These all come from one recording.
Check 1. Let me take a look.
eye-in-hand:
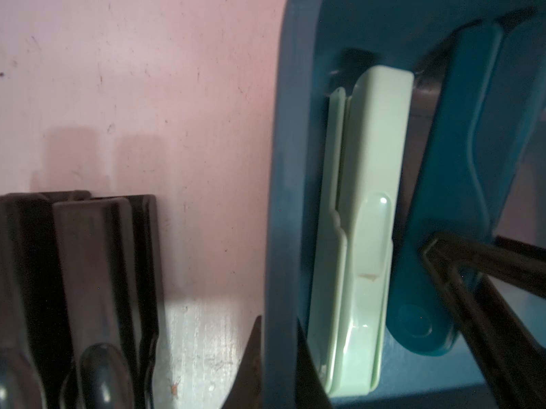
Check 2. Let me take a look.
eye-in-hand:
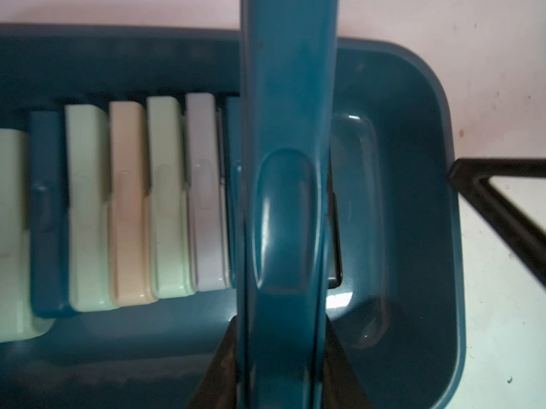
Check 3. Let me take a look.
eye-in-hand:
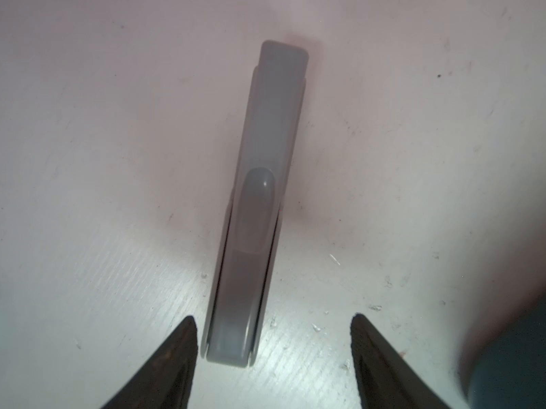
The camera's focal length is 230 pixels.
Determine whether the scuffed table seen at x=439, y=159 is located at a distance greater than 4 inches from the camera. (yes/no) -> Yes
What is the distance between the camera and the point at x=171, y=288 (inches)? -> 5.2 inches
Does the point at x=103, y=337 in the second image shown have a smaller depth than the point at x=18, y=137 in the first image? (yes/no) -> No
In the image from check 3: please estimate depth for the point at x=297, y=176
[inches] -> 5.2 inches
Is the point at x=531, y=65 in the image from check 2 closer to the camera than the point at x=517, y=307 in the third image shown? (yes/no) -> No
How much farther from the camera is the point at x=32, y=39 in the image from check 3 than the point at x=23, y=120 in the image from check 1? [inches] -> 0.9 inches
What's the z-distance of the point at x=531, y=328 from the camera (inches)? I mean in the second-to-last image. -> 9.7 inches
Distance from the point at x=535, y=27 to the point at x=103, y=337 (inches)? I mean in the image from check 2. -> 20.7 inches
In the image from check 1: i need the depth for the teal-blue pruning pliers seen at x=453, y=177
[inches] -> 4.4 inches
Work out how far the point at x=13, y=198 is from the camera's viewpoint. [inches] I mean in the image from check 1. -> 2.8 inches
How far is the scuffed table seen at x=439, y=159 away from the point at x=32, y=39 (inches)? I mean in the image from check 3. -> 9.2 inches
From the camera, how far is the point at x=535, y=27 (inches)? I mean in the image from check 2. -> 10.1 inches
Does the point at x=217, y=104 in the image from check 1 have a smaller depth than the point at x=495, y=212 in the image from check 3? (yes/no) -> Yes
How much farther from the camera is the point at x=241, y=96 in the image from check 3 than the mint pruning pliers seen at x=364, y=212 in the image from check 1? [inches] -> 0.9 inches
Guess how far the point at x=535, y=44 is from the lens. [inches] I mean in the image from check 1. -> 3.6 inches
